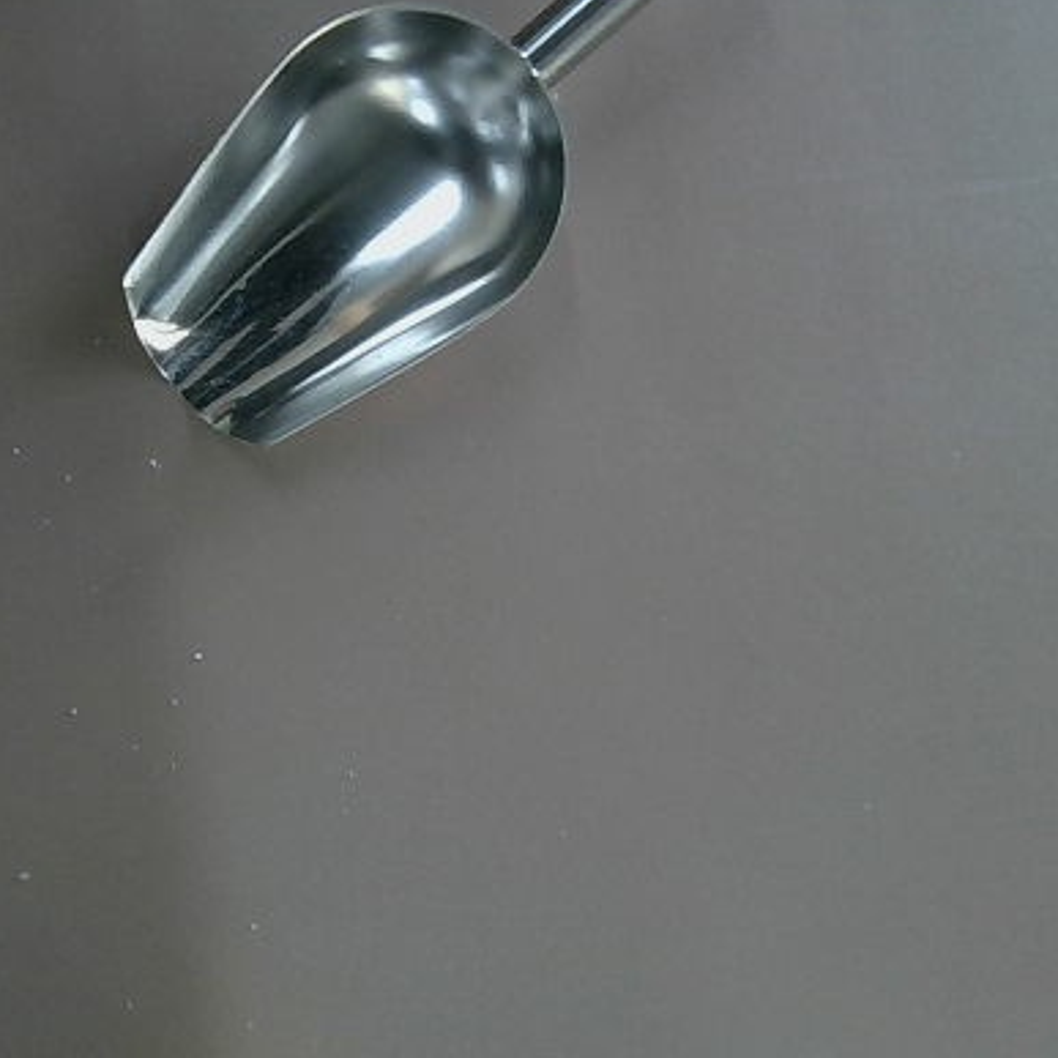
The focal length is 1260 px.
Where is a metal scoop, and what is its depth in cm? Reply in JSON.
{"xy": [378, 203], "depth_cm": 38.0}
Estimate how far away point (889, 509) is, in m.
0.41
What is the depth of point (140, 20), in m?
0.41
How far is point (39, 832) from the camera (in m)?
0.40
